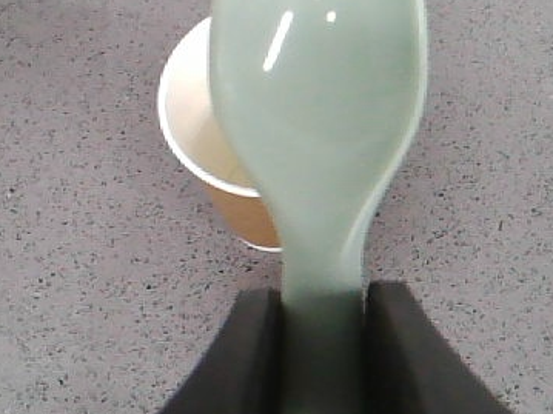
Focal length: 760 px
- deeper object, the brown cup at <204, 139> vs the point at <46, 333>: point at <46, 333>
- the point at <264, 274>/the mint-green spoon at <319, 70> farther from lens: point at <264, 274>
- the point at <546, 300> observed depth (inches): 15.8
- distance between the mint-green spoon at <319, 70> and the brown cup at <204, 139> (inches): 7.4
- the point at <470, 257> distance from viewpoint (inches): 16.2
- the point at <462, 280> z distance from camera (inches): 16.1
